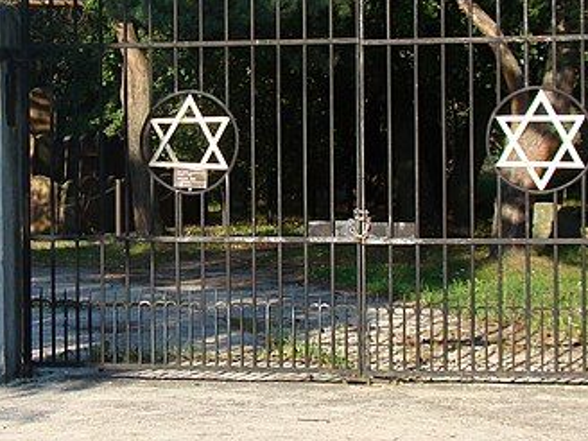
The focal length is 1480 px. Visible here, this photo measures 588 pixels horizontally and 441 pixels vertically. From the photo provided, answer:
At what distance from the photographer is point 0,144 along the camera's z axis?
32.2 ft

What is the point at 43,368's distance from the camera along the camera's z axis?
10630mm

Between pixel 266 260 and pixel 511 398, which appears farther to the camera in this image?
pixel 266 260

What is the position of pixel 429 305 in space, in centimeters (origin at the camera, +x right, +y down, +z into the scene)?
(131, 82, 1445)

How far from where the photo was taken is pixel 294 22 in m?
18.4

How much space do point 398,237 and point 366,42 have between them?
1.36m

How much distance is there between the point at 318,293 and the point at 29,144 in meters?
7.21

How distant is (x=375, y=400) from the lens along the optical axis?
381 inches

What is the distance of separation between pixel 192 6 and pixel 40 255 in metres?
4.80

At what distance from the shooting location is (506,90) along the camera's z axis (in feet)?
65.1

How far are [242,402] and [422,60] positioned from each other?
49.1ft

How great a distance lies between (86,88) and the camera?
20079mm

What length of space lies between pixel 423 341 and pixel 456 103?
15214 millimetres

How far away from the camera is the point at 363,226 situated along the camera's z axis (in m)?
9.98

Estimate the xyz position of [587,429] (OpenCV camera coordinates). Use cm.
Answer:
(172, 123, 886)

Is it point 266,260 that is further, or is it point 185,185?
point 266,260

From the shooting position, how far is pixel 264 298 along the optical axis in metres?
16.2

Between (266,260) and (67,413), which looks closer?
(67,413)

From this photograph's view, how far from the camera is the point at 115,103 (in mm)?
23226

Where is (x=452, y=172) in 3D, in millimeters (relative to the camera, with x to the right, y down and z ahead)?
(2985, -902, 28017)

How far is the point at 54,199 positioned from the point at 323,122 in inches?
627
